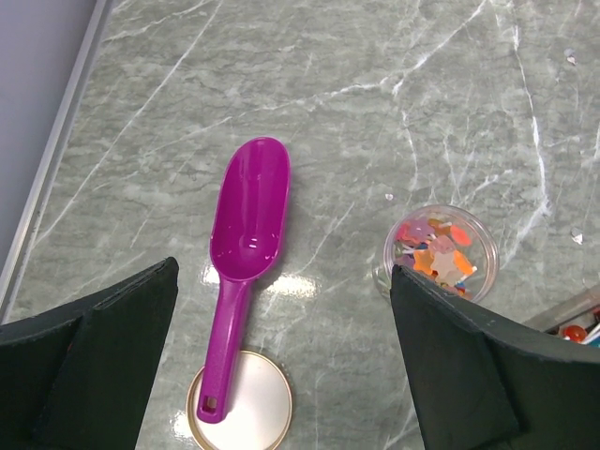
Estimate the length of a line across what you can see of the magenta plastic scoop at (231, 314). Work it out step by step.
Real span ≈ 22.9 cm
Opposite edges: (211, 423), (266, 138)
Span in pixels = √((266 − 211)² + (423 − 138)²) = 290 px
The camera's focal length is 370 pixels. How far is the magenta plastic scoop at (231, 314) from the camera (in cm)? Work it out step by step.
Distance from the camera = focal length × real span / span in pixels = 370 × 22.9 / 290 = 29.2 cm
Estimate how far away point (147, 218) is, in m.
0.344
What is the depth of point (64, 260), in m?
0.336
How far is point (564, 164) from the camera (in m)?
0.352
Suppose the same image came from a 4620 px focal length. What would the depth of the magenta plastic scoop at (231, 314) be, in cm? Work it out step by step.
Distance from the camera = focal length × real span / span in pixels = 4620 × 22.9 / 290 = 364.8 cm
